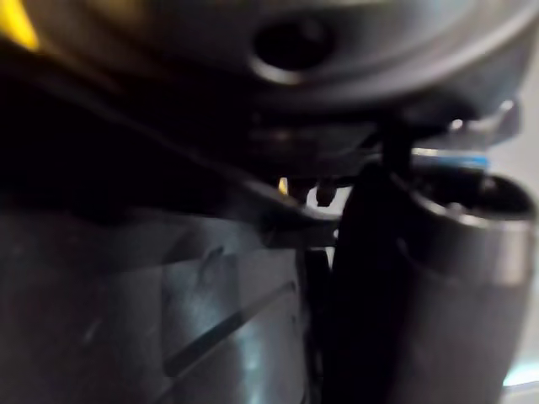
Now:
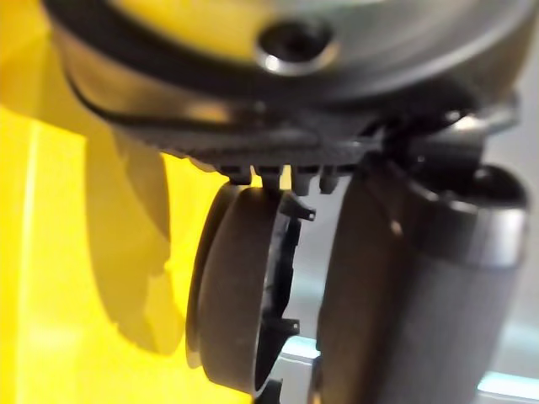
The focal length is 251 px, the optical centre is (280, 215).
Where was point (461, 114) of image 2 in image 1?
moved
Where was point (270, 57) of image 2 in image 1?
moved
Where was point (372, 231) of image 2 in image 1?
on the gripper
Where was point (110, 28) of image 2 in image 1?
moved
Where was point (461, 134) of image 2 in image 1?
moved
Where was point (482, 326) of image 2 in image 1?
moved
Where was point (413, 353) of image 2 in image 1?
moved
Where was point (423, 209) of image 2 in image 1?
on the gripper
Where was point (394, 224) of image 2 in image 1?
on the gripper
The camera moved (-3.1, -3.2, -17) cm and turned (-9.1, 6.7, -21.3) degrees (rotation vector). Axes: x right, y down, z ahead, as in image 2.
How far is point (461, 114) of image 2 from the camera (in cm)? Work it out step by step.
Same point in image 1: it moved, so can't triangulate
Depth ≈ 5.2 cm
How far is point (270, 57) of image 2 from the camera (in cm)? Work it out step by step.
Same point in image 1: it moved, so can't triangulate
Depth ≈ 4.4 cm
